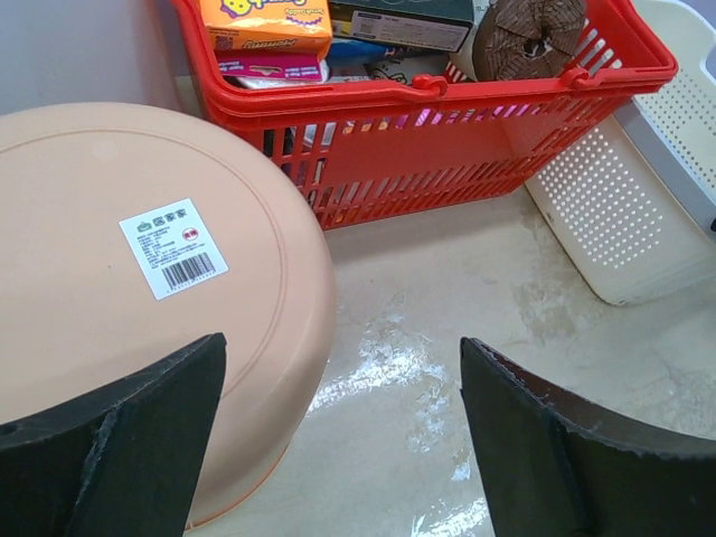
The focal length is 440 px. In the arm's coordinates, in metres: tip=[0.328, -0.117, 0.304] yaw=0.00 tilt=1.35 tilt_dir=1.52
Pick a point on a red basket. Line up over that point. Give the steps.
Red basket: at (396, 150)
Where the gripper would land: (315, 384)
Offset right in the image: about 0.070 m
Offset up in the image: about 0.225 m
Image right, in the arm's axes = (cos(yaw), sin(yaw)) = (cos(0.00), sin(0.00)) = (1.000, 0.000)
Image up, in the arm's axes = (-sin(yaw), cos(yaw)) = (0.000, 1.000)
Move = offset right * image right + offset up * image up = 0.070 * (1.000, 0.000) + 0.225 * (0.000, 1.000) = (0.070, 0.225) m
New position = tip + move = (0.328, -0.117) + (0.070, 0.225) = (0.398, 0.108) m
Length of the move = sqrt(0.070^2 + 0.225^2) = 0.236 m
Lined up before the move (within 0.02 m)? 0.236 >= 0.02, so no
